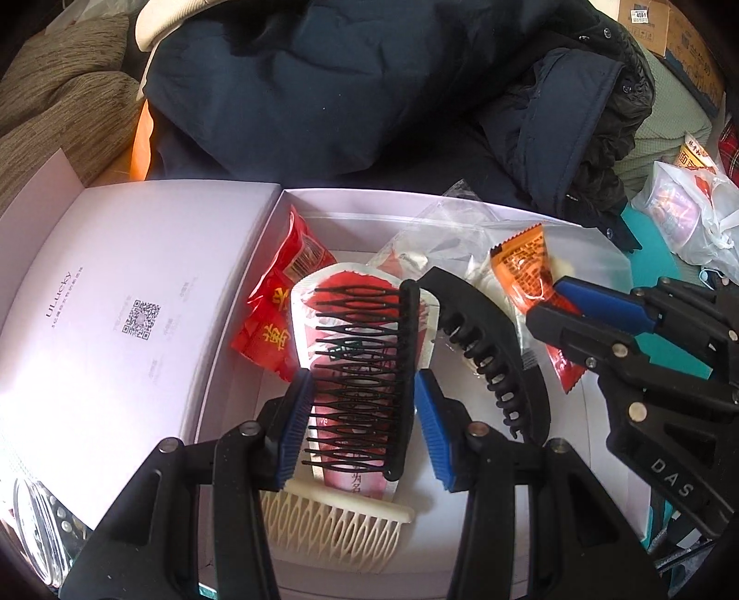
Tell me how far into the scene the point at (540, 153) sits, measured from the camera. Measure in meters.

0.143 meters.

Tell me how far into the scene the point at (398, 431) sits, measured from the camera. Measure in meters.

0.116 meters.

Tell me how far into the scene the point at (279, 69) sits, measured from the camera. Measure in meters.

0.108 meters.

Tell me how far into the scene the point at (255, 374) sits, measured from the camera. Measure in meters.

0.141 meters.

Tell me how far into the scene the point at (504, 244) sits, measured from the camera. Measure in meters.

0.122 meters.

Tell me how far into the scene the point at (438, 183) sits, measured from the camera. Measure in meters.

0.175 meters.

